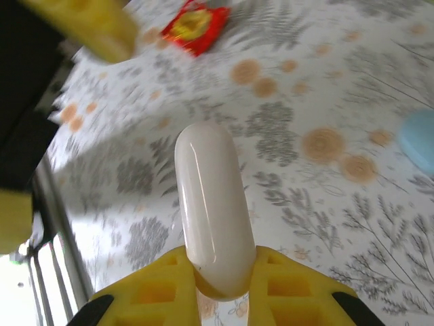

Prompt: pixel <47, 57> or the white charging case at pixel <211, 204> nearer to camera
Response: the white charging case at pixel <211, 204>

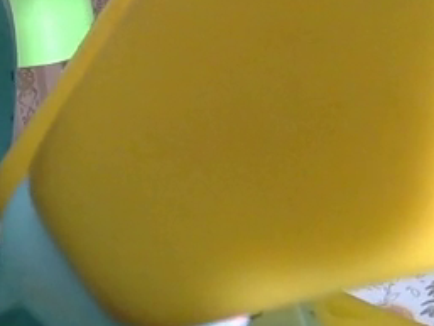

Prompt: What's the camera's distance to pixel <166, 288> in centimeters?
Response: 4.4 centimetres

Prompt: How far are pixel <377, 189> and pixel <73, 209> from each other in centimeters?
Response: 2.0 centimetres

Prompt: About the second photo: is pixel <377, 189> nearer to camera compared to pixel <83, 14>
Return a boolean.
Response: true

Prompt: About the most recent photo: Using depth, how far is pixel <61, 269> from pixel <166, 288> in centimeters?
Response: 0.9 centimetres

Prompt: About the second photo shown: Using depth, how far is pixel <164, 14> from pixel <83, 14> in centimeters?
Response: 45.1 centimetres

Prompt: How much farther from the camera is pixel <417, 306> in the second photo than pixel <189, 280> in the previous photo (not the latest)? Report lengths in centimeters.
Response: 41.4 centimetres

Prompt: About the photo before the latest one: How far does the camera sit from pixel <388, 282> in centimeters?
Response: 21.2 centimetres

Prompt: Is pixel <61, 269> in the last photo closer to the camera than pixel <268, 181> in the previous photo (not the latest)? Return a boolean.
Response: true

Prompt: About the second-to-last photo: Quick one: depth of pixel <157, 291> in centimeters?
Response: 7.2 centimetres

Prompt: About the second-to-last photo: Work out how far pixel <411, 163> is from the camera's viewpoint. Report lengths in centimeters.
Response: 23.7 centimetres

